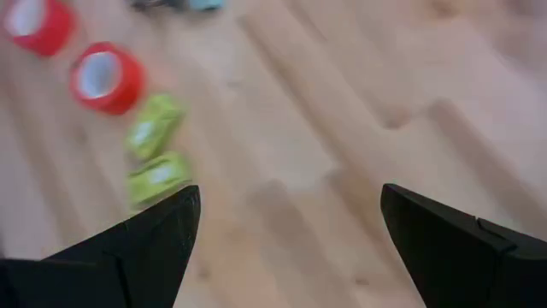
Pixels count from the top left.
After a vertical flip (top swapped with bottom), which half of the image would the part of the boxes located at column 160, row 174 be in, right or left?
A: left B: right
A
Pick false or true: in the wrist camera view, the gripper is to the left of the red roll located at column 107, row 78.
A: true B: false
B
If the red roll located at column 107, row 78 were moved farther out on its current side of the gripper, which way would it go in the image, right or left?
A: right B: left
B
